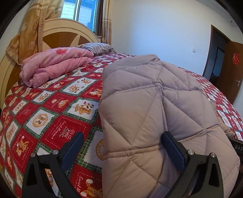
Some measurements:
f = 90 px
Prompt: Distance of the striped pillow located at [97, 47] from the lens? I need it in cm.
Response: About 96.5cm

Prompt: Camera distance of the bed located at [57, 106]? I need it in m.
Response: About 0.224m

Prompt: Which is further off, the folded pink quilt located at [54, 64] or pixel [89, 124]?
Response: The folded pink quilt located at [54, 64]

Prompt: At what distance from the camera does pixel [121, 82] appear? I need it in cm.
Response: About 13.8cm

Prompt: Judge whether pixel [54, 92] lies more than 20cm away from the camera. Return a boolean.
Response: True

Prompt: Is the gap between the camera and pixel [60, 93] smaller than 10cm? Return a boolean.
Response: False

